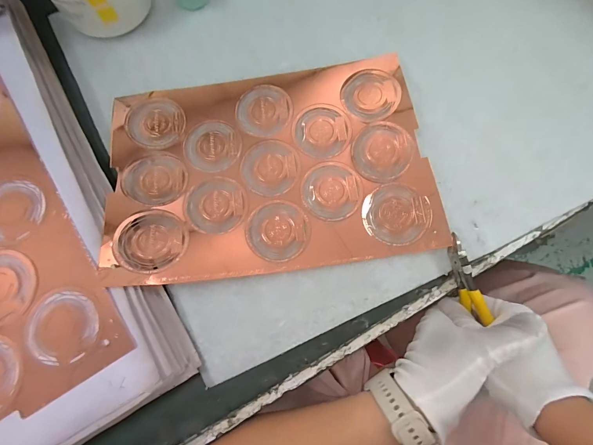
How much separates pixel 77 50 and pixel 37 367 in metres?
0.325

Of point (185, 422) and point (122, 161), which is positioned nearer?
point (185, 422)

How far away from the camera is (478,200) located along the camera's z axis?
0.964 ft

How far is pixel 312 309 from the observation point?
0.903 feet

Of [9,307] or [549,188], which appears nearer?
[9,307]

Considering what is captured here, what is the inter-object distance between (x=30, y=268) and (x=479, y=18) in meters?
0.523

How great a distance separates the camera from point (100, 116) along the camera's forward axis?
32.5 cm

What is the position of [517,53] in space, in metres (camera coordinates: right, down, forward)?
(0.244, -0.186, 0.338)

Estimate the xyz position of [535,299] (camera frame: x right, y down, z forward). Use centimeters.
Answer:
(34.7, 11.2, 44.5)

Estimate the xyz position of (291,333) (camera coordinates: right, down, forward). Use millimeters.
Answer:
(-4, 99, 272)

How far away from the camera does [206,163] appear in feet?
1.018

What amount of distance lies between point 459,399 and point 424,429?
32mm

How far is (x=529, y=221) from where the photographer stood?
0.954 feet

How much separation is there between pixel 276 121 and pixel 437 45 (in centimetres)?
21.2

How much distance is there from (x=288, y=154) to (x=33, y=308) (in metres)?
0.251

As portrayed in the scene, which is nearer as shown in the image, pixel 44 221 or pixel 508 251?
pixel 44 221

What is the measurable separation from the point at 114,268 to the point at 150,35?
0.876ft

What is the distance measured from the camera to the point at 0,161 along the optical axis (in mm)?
268

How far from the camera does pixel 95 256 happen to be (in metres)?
0.251

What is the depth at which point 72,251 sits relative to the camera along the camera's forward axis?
24.6 cm

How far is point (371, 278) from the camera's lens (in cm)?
27.9
